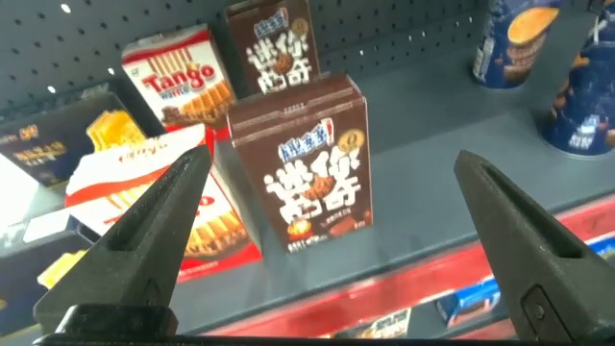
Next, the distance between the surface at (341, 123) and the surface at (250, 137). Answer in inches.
Roughly 2.4in.
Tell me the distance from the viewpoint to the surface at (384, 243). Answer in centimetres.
Roughly 30.7cm.
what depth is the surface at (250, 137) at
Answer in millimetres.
Roughly 201mm.
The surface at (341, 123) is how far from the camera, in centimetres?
Roughly 21.5cm.
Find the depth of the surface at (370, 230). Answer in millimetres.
Roughly 319mm.
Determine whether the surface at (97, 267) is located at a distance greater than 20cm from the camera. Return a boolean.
False
